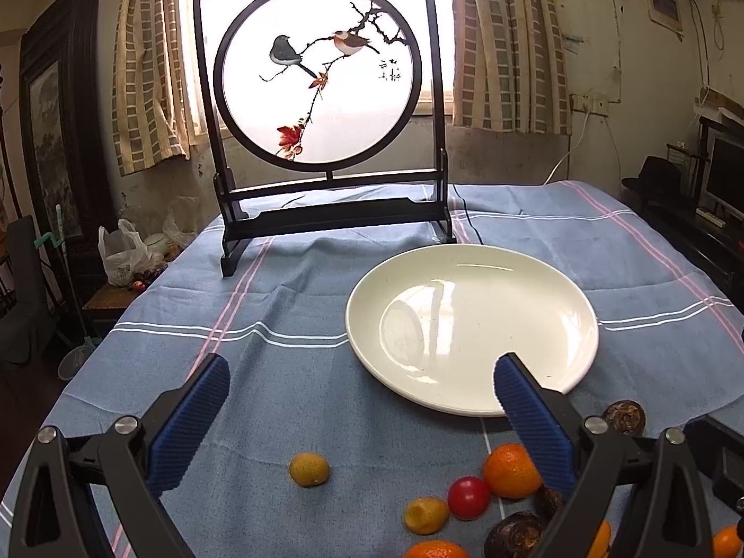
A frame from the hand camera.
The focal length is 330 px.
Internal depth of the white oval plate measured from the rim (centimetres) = 2.9
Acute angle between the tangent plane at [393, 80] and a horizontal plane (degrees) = 88
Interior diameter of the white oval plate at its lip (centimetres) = 24.5
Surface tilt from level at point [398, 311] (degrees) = 5
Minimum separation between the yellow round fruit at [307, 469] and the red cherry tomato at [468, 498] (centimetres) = 8.1
